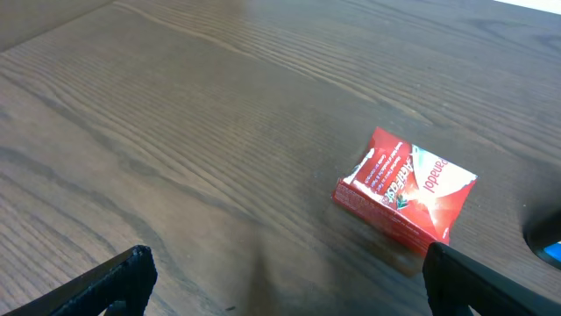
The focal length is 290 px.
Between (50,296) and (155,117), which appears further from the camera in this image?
(155,117)

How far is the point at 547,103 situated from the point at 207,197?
37.3 centimetres

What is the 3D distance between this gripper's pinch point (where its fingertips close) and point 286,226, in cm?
12.8

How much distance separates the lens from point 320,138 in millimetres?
278

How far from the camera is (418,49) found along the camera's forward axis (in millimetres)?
373

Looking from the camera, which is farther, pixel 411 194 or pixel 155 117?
pixel 155 117

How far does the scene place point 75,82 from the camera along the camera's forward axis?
0.33m

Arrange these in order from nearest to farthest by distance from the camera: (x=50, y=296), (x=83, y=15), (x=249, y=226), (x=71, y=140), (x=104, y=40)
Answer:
(x=50, y=296)
(x=249, y=226)
(x=71, y=140)
(x=104, y=40)
(x=83, y=15)

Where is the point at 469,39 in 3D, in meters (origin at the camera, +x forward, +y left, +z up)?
(0.388, -0.258, 0.163)

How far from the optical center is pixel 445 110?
30.3 centimetres

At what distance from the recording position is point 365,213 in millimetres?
216

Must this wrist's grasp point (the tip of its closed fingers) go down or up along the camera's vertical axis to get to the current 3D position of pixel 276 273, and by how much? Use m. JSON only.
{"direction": "down", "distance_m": 0.048}

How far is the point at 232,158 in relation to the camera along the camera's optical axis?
0.26 metres

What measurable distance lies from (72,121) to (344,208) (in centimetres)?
28.4

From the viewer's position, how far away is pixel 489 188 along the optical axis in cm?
24.4

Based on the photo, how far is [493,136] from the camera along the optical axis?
280 millimetres

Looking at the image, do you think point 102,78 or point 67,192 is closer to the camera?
point 67,192

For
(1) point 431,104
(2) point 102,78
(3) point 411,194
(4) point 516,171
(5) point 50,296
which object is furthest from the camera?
(2) point 102,78

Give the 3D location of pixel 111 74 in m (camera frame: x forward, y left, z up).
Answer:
(0.339, 0.205, 0.101)

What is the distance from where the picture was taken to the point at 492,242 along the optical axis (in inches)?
8.45

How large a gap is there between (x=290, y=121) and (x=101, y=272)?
0.23 metres

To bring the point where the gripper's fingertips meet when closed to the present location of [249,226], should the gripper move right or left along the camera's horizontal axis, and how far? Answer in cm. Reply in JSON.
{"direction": "left", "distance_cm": 2.5}

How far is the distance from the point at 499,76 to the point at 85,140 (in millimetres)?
464

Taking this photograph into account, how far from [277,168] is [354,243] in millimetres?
91

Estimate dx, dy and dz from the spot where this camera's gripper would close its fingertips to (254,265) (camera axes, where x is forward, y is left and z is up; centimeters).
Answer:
(10.9, 1.9, -4.3)

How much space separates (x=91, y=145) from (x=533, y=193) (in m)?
0.40

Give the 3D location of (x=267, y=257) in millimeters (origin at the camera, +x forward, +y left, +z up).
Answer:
(208, 11, -72)
